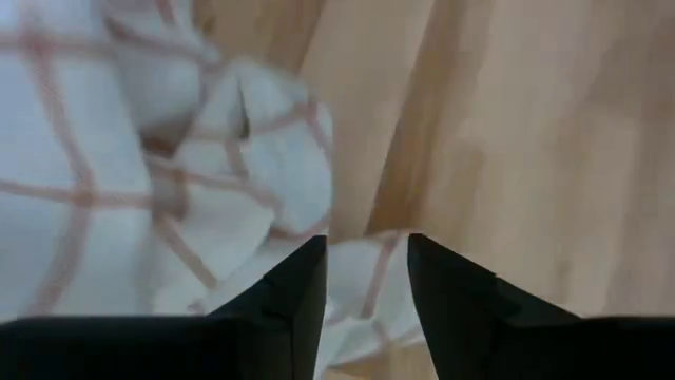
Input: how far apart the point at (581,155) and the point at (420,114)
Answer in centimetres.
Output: 10.8 centimetres.
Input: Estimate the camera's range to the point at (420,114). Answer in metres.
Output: 0.204 metres.
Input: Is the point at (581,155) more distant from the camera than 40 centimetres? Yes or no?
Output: No.
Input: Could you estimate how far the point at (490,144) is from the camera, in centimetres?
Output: 20.9 centimetres.
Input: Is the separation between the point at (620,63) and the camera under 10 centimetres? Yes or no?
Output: No.
